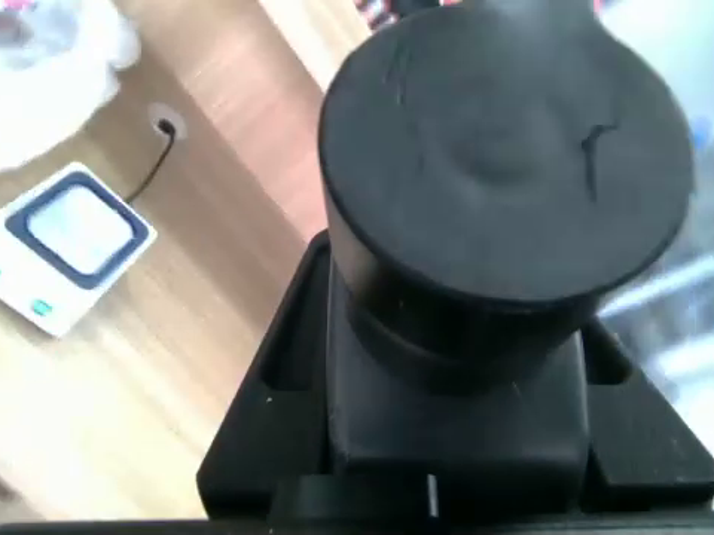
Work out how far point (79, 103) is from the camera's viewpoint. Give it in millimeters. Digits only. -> 521
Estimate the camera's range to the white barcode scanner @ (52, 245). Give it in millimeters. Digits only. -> 439
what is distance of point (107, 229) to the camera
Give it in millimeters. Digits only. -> 489
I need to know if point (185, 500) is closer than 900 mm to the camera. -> Yes.
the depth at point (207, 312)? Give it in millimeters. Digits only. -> 564
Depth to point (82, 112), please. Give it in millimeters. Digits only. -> 528
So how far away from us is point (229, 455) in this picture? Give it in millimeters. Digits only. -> 73
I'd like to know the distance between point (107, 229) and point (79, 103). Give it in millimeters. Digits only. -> 147
